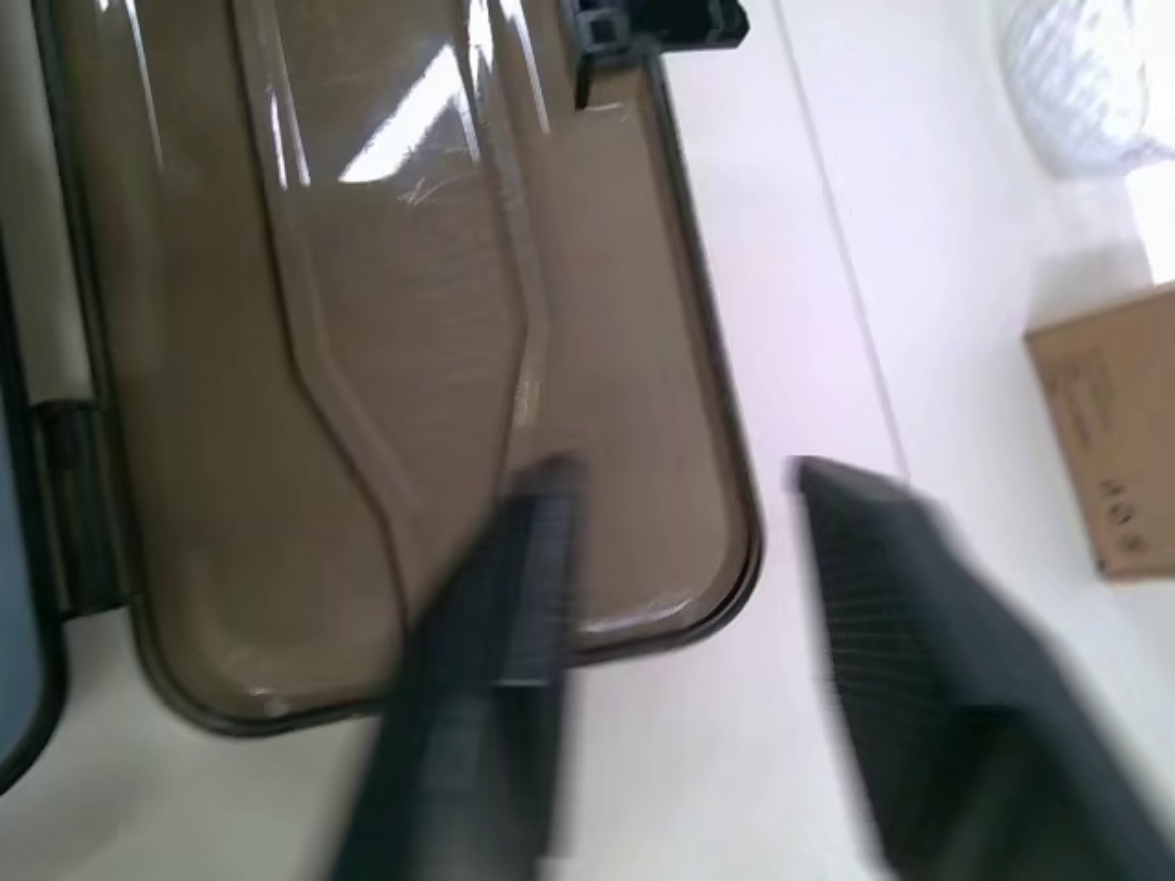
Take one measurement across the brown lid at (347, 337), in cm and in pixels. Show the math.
Real span: about 11.0 cm
Opposite edges: (111, 370), (704, 289)
Span in the image = sqrt((704 - 111)^2 + (370 - 289)^2) = 599 px
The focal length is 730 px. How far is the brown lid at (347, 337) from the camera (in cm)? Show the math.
Depth = focal length * real span / span in the image = 730 * 11.0 / 599 = 13.4 cm
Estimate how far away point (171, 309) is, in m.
0.127
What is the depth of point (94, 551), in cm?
11.4
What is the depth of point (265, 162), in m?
0.138
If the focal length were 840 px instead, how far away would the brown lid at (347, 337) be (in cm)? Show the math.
Depth = focal length * real span / span in the image = 840 * 11.0 / 599 = 15.4 cm
